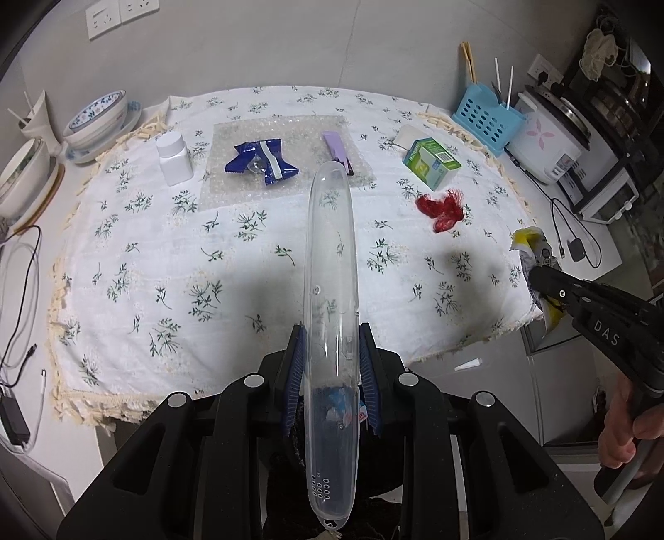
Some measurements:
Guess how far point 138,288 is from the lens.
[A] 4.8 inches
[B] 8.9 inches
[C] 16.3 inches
B
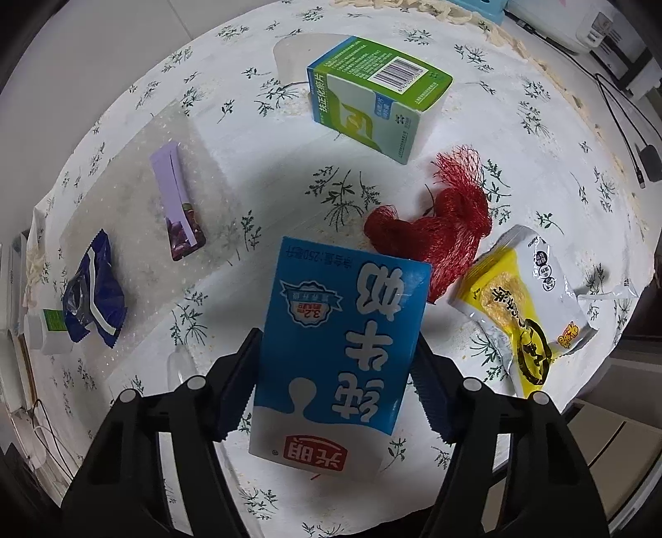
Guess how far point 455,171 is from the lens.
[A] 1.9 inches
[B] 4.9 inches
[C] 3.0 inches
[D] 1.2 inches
B
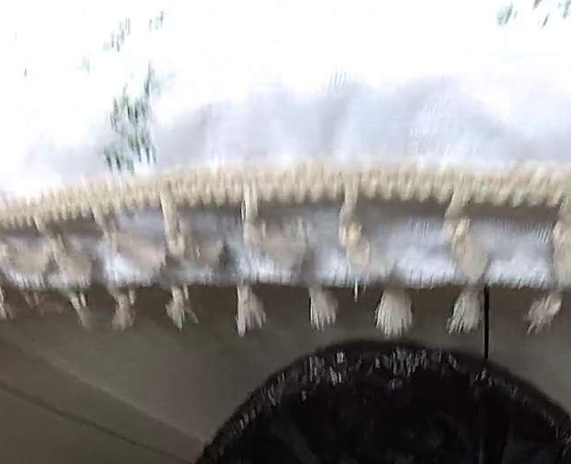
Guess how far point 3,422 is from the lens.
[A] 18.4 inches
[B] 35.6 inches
A
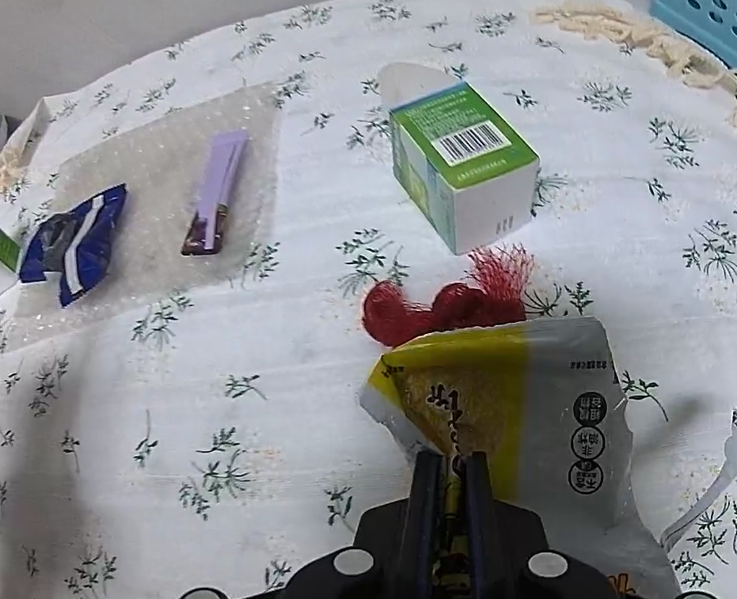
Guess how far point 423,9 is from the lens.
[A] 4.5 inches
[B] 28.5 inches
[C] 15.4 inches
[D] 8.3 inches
C
